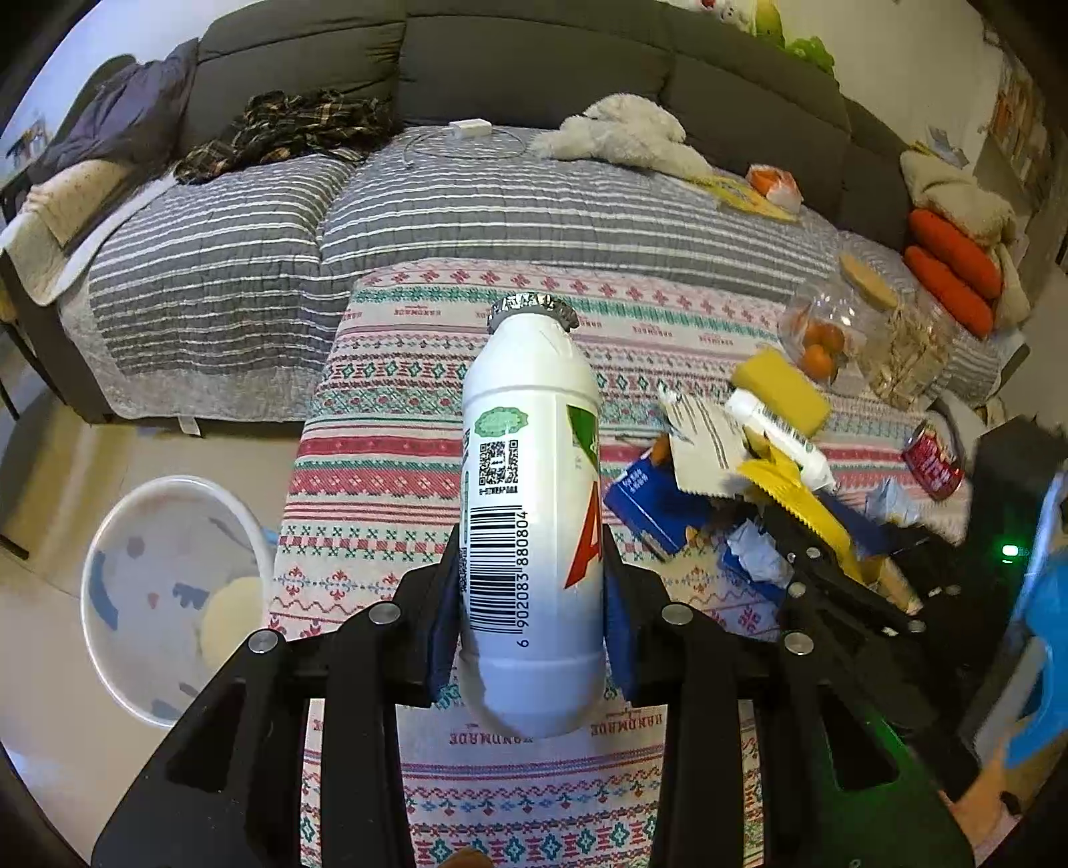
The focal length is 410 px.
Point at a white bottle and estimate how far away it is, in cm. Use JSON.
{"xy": [532, 573], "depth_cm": 8.6}
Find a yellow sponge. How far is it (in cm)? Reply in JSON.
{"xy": [765, 374], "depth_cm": 31.4}
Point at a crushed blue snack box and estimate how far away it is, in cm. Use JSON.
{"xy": [647, 499], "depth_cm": 23.3}
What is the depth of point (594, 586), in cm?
9.2
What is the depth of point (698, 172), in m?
0.524
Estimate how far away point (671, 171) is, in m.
0.518
